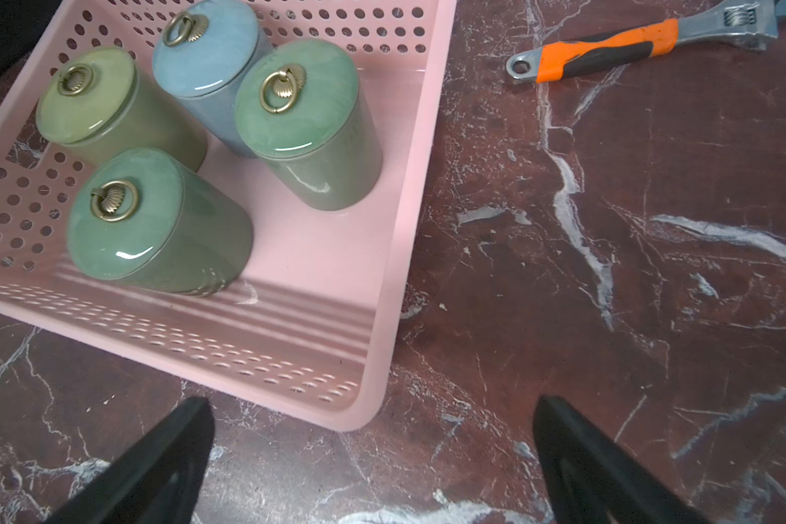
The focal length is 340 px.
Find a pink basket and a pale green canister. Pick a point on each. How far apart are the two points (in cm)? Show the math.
Pink basket: at (290, 340), depth ≈ 24.4 cm
Pale green canister: at (158, 232), depth ≈ 19.3 cm
Gap in the image plane ≈ 9.7 cm
Depth gap = 24.4 - 19.3 = 5.1 cm
Straight-line distance = √(gap in the image plane² + depth gap²) = √(9.7² + 5.1²) = 11.0 cm
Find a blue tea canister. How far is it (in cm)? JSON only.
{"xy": [212, 43], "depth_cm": 22.2}
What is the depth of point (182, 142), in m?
0.29
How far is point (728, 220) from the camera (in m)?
0.21
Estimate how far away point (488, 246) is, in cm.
23.7
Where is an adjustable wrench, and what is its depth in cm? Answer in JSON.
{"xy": [738, 22], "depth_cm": 24.0}
